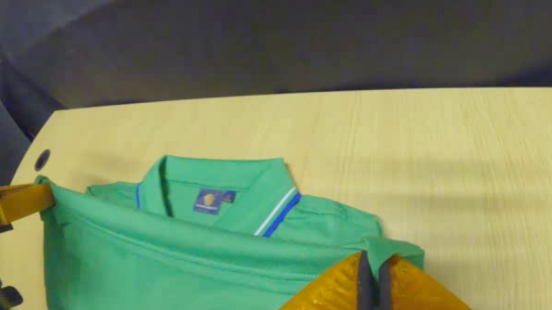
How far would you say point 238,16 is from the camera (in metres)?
0.27

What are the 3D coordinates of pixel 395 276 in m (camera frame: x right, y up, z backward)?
(0.046, -0.060, -0.110)

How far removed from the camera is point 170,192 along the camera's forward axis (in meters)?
0.29

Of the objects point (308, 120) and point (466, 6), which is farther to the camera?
point (308, 120)

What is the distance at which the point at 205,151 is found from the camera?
325mm

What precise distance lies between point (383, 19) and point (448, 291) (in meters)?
0.25

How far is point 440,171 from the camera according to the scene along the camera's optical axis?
0.722 feet

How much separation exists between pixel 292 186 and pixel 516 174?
0.631 ft

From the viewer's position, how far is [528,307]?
11.9 centimetres

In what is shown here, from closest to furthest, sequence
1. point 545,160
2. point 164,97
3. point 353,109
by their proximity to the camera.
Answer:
point 545,160 < point 353,109 < point 164,97

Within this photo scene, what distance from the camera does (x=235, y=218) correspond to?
9.69 inches

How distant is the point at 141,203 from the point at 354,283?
0.25 meters

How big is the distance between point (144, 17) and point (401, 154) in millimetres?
329

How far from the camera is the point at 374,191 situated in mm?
230

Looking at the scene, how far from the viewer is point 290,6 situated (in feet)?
0.80

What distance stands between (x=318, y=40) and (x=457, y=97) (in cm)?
16.4

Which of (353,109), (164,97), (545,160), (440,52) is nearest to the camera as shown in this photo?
(545,160)

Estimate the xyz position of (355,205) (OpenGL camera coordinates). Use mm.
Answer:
(61, -46, -228)

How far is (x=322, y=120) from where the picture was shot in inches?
12.03

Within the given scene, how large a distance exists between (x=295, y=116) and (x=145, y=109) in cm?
25.2

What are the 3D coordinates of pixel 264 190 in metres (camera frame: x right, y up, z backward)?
(-0.011, -0.034, -0.253)

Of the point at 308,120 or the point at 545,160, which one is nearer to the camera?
the point at 545,160

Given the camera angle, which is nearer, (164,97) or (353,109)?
(353,109)
